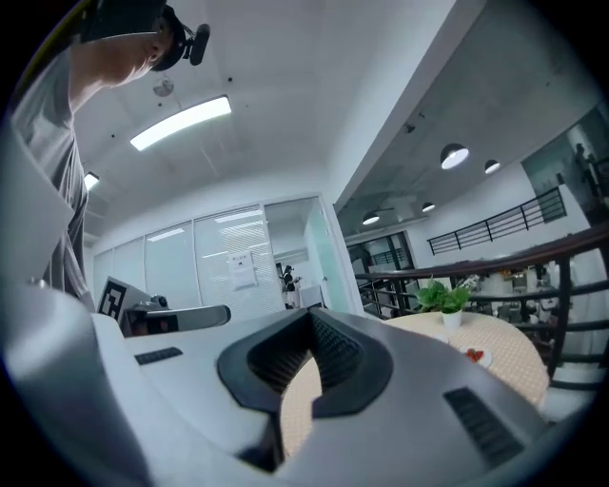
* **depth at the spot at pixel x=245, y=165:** 2240 millimetres
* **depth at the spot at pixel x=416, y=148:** 2903 millimetres
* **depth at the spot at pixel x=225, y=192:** 2076 millimetres
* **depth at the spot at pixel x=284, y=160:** 2356 millimetres
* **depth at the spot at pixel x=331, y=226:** 2151 millimetres
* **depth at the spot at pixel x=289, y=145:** 2462 millimetres
